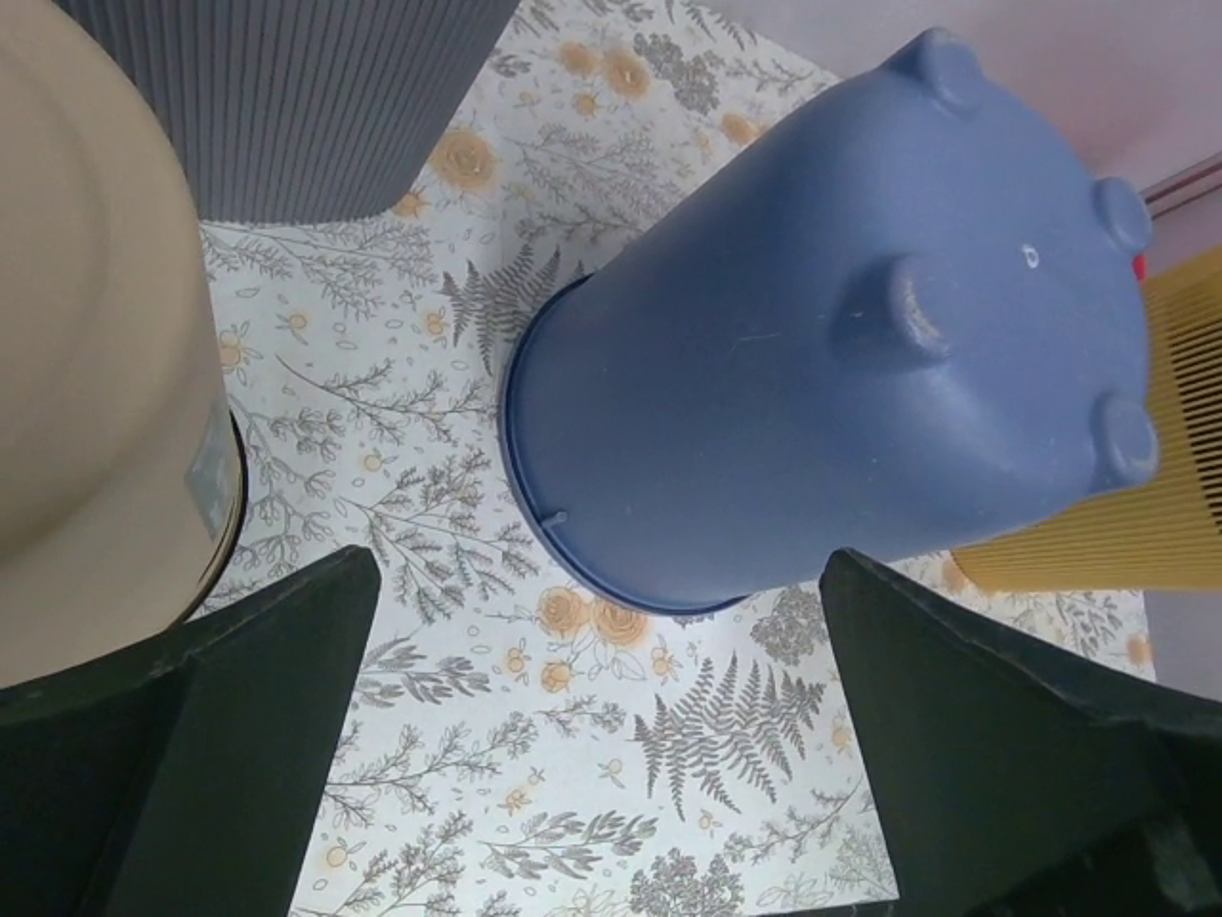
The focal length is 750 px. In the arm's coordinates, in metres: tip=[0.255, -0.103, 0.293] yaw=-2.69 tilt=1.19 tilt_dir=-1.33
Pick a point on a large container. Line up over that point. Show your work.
Large container: at (302, 109)
Spot straight below the gripper: (355, 628)
Error right in the image ≈ -0.060 m
Error up in the image ≈ 0.216 m
Image right, in the arm's axes = (cos(yaw), sin(yaw)) = (cos(-2.69), sin(-2.69)) = (-0.900, -0.436)
Image up, in the arm's axes = (-sin(yaw), cos(yaw)) = (0.436, -0.900)
Move = error right × image right + error up × image up = -0.060 × (-0.900, -0.436) + 0.216 × (0.436, -0.900) = (0.148, -0.168) m
Goal = tip + move = (0.255, -0.103) + (0.148, -0.168) = (0.403, -0.271) m
Length of the move = √(0.148² + (-0.168)²) = 0.224 m
Lined up before moving (within 0.02 m)? 0.224 ≥ 0.02, so no
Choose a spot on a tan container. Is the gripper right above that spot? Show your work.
Tan container: at (121, 469)
Spot straight below the gripper: (355, 628)
Error right in the image ≈ -0.088 m
Error up in the image ≈ 0.018 m
Image right, in the arm's axes = (cos(yaw), sin(yaw)) = (cos(-2.69), sin(-2.69)) = (-0.900, -0.436)
Image up, in the arm's axes = (-sin(yaw), cos(yaw)) = (0.436, -0.900)
Move = error right × image right + error up × image up = -0.088 × (-0.900, -0.436) + 0.018 × (0.436, -0.900) = (0.087, 0.022) m
Goal = tip + move = (0.255, -0.103) + (0.087, 0.022) = (0.342, -0.081) m
Length of the move = √(0.087² + 0.022²) = 0.090 m
Lined up (within 0.02 m)? 0.090 ≥ 0.02, so no
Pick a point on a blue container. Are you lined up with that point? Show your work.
Blue container: at (875, 348)
Spot straight below the gripper: (355, 628)
Error right in the image ≈ 0.114 m
Error up in the image ≈ 0.079 m
Image right, in the arm's axes = (cos(yaw), sin(yaw)) = (cos(-2.69), sin(-2.69)) = (-0.900, -0.436)
Image up, in the arm's axes = (-sin(yaw), cos(yaw)) = (0.436, -0.900)
Move = error right × image right + error up × image up = 0.114 × (-0.900, -0.436) + 0.079 × (0.436, -0.900) = (-0.068, -0.121) m
Goal = tip + move = (0.255, -0.103) + (-0.068, -0.121) = (0.187, -0.224) m
Length of the move = √((-0.068)² + (-0.121)²) = 0.139 m
Lined up (within 0.02 m)? 0.139 ≥ 0.02, so no
